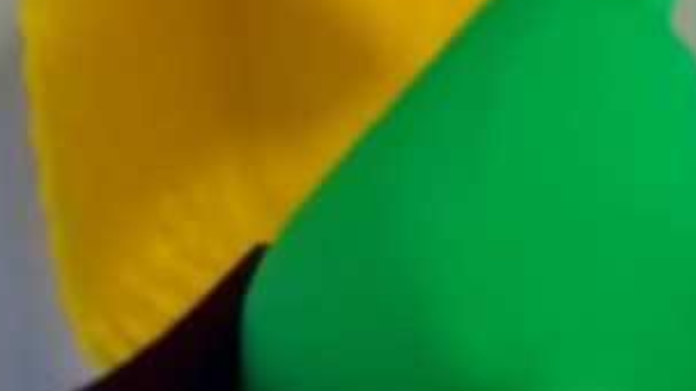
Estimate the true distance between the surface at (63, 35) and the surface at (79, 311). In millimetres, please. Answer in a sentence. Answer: I get 83 mm.
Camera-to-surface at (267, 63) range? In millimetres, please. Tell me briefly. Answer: About 350 mm from the camera.
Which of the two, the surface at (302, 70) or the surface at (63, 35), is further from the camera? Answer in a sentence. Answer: The farther one is the surface at (302, 70).
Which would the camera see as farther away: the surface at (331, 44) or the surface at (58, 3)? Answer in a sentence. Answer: That would be the surface at (331, 44).
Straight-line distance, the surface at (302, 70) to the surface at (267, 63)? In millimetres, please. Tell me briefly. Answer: Just about 14 mm.
